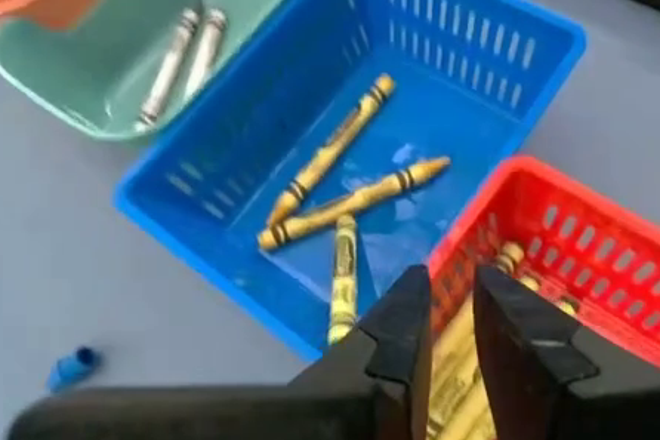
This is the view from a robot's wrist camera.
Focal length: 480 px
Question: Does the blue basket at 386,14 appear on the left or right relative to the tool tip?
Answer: left

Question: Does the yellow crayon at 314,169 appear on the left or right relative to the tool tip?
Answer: left

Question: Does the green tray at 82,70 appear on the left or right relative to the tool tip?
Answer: left

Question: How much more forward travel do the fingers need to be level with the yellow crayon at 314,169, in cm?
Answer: 11.9 cm

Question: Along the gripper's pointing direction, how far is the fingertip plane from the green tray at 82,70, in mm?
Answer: 149 mm

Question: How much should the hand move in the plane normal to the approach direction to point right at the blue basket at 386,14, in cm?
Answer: 1.9 cm to the left, then 6.3 cm up

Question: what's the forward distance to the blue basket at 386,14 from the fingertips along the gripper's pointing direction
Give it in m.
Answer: 0.153 m

